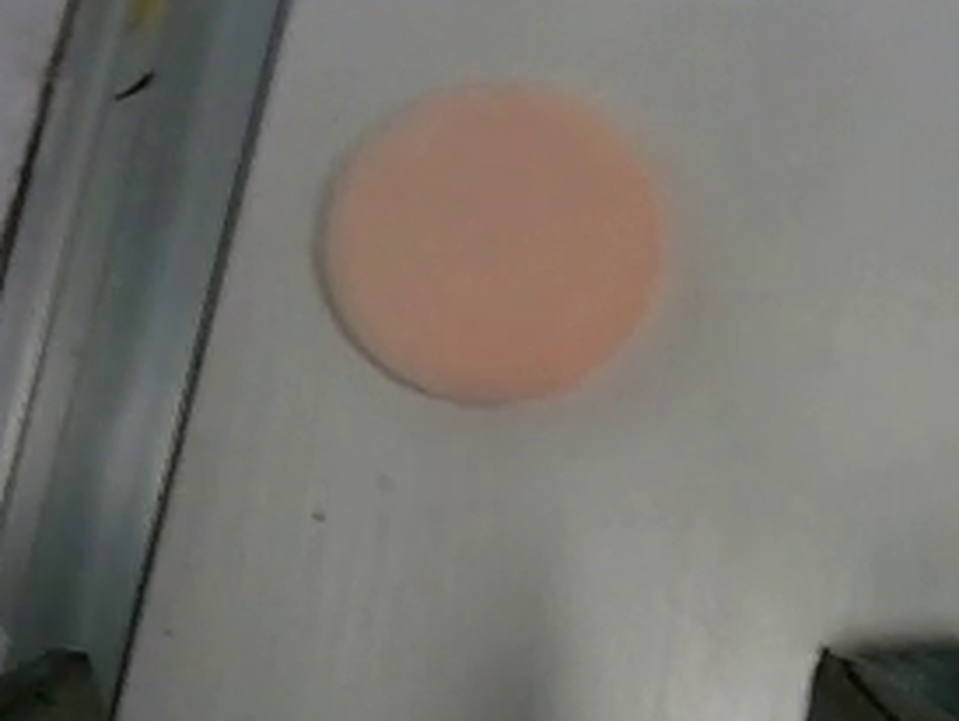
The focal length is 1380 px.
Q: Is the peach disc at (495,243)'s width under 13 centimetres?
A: Yes
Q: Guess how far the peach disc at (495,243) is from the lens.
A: Estimated at 24.4 centimetres.
